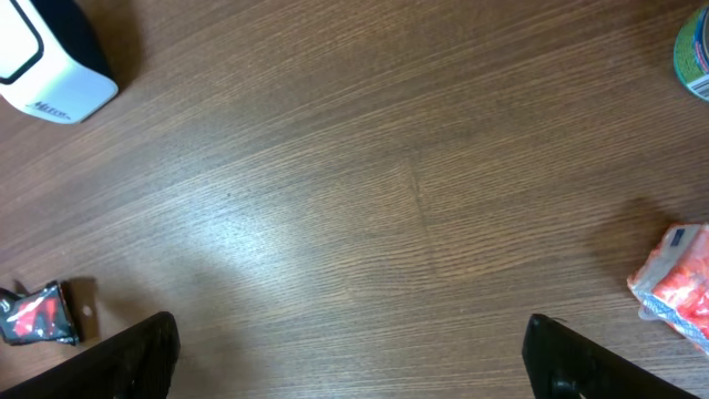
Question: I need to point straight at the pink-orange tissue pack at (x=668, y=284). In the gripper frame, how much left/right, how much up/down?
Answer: right by 0.180 m, down by 0.057 m

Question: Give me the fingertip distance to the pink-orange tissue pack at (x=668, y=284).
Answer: approx 0.210 m

